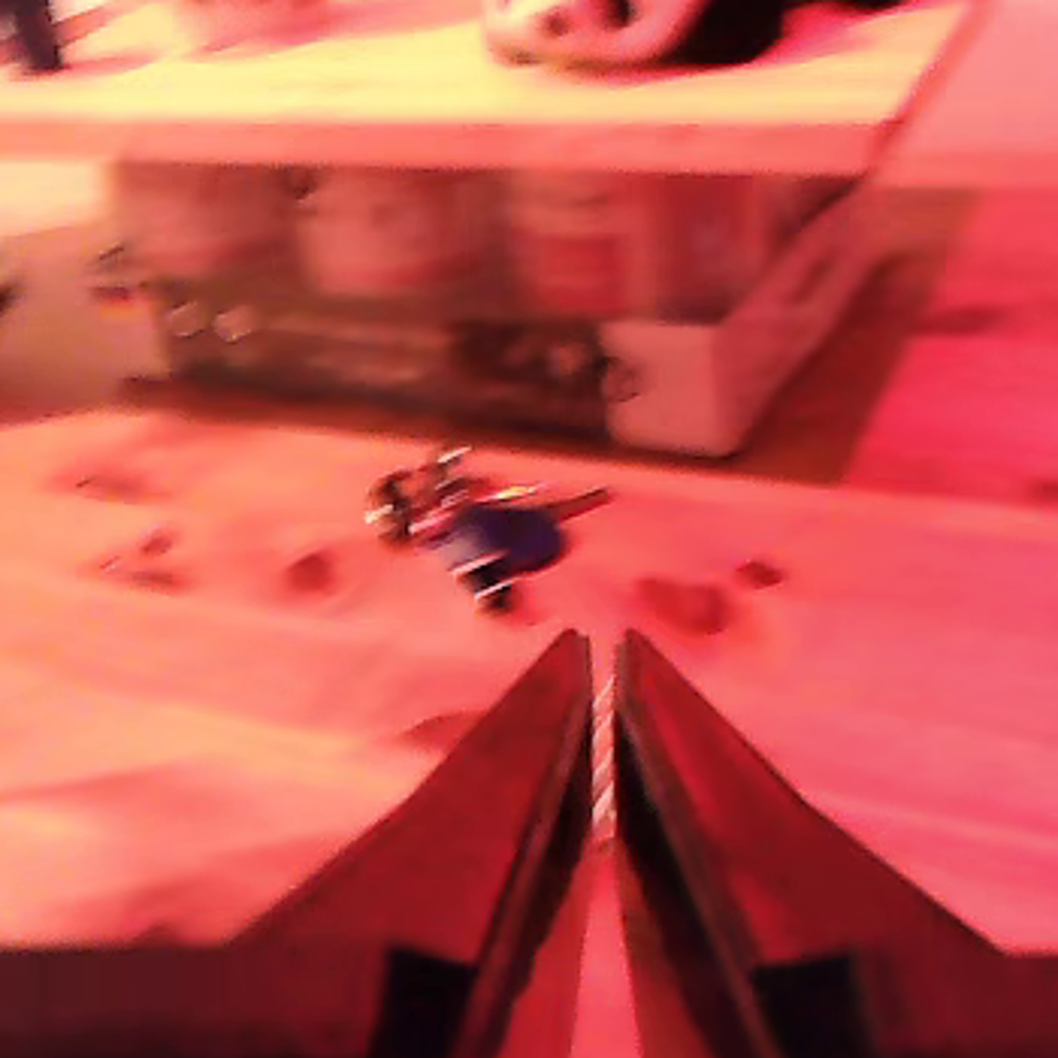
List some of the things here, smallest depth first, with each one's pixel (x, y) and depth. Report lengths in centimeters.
small blue object: [521, 539]; 48.3 cm
bunch of keys: [488, 533]; 48.8 cm
white can: [581, 243]; 50.3 cm
cardboard box: [633, 379]; 51.9 cm
white can: [358, 231]; 55.2 cm
white can: [173, 219]; 59.9 cm

